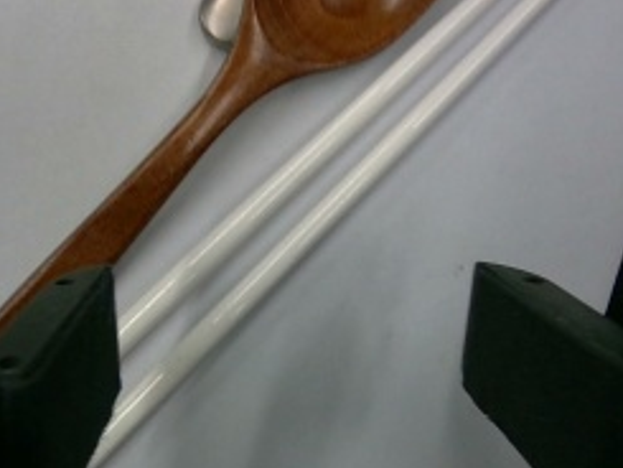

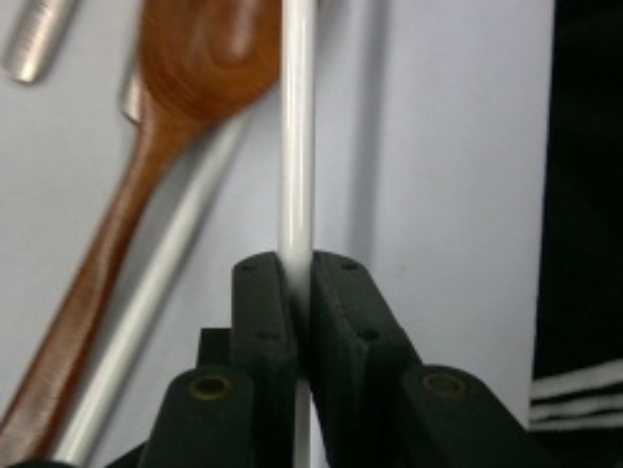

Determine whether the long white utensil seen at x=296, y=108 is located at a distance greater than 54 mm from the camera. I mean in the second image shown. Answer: yes
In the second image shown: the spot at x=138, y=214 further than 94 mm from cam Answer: yes
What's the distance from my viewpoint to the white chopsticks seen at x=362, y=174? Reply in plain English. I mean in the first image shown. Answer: About 138 mm.
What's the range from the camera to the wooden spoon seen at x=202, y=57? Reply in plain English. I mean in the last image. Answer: The camera is 137 mm from the wooden spoon seen at x=202, y=57.
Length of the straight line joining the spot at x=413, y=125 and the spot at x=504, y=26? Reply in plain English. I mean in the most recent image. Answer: ~36 mm
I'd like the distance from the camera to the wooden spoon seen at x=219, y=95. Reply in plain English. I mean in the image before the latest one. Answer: About 128 mm.
